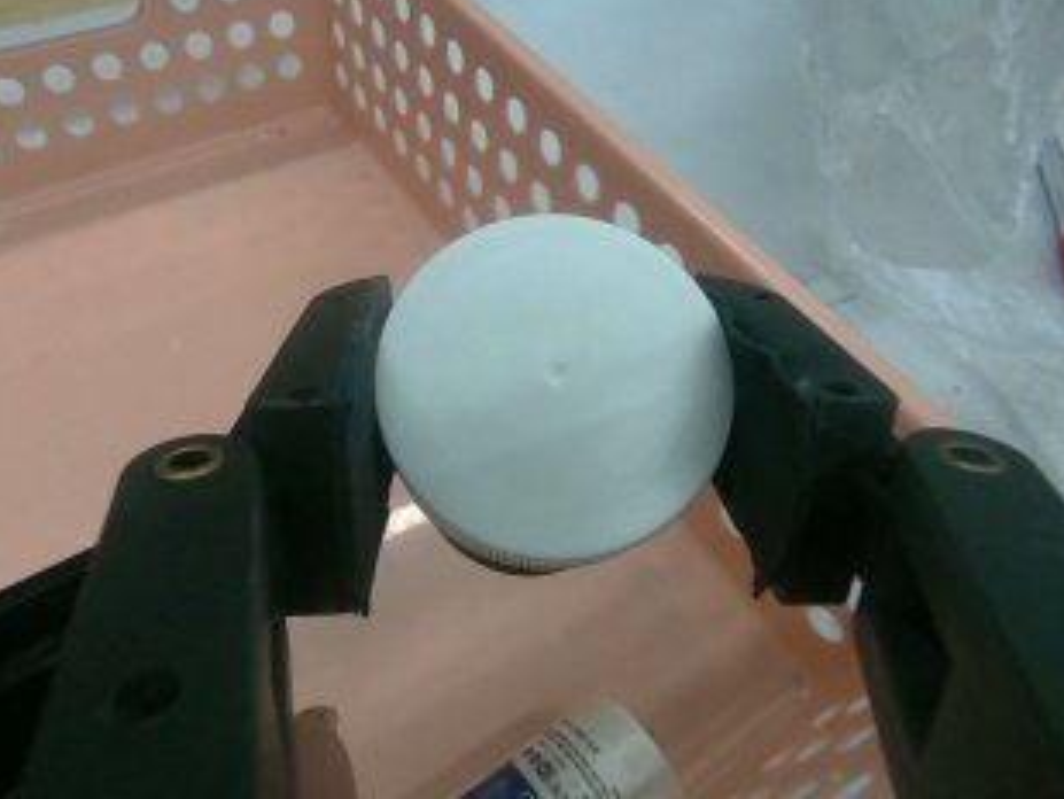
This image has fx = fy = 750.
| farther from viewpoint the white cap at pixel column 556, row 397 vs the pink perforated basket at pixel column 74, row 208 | The pink perforated basket |
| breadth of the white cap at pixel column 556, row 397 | 4 cm |
